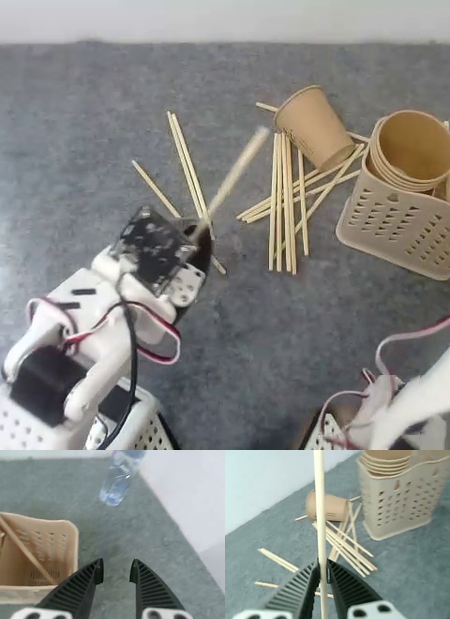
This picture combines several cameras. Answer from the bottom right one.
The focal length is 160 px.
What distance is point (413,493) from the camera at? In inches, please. about 11 inches
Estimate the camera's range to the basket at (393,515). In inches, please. about 12 inches
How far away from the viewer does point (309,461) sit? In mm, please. about 513 millimeters
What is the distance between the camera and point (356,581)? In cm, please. about 10 centimeters
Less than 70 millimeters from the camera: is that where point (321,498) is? no
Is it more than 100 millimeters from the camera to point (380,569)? yes
